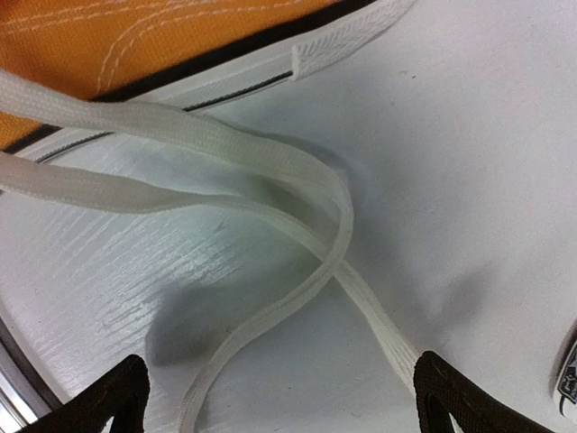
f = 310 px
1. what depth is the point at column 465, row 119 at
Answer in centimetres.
Looks like 9.8 cm.
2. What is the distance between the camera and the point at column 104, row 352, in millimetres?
Roughly 97 mm.
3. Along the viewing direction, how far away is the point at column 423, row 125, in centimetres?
Estimated at 9.7 cm.
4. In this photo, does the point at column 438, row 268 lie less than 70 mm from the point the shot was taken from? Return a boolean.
false
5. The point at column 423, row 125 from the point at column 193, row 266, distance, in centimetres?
Looks like 9.1 cm.
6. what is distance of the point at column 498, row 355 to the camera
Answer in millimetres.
I'd estimate 108 mm.
